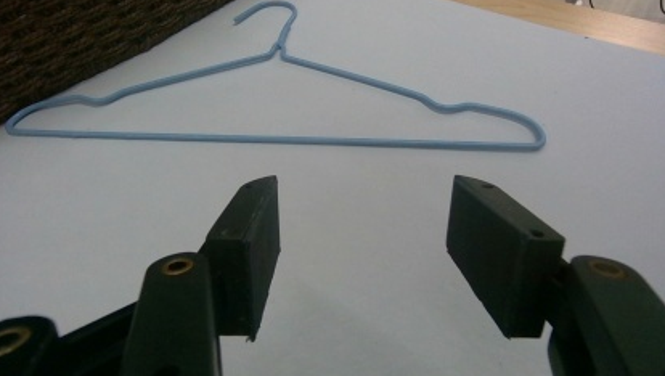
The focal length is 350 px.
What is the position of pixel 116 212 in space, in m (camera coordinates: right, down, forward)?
(-0.136, 0.016, 0.217)

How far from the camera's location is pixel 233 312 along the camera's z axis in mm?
74

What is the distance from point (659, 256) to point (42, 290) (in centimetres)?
32.7

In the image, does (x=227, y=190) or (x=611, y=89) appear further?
(x=611, y=89)

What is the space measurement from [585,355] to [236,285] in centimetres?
6.6

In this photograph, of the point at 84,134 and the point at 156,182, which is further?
the point at 84,134

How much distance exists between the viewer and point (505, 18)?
321 millimetres

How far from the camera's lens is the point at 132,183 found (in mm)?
230

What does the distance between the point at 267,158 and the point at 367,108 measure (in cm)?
8.3

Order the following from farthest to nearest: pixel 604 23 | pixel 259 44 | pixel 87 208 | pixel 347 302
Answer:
pixel 604 23 → pixel 259 44 → pixel 87 208 → pixel 347 302

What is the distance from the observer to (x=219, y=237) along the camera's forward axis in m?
0.070

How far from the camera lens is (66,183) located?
9.17 inches

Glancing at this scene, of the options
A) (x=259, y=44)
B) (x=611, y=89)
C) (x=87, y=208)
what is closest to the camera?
(x=87, y=208)

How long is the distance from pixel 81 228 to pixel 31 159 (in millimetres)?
86

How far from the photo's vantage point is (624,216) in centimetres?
19.4

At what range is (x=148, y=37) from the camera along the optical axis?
320 mm

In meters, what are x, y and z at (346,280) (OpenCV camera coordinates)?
(0.007, 0.048, 0.182)

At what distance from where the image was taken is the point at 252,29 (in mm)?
335

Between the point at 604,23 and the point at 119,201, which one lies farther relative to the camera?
the point at 604,23

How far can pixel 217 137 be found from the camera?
247mm

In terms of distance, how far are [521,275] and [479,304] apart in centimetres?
10.9

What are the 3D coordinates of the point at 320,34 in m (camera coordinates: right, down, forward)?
(-0.011, -0.142, 0.322)

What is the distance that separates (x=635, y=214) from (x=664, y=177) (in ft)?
0.125
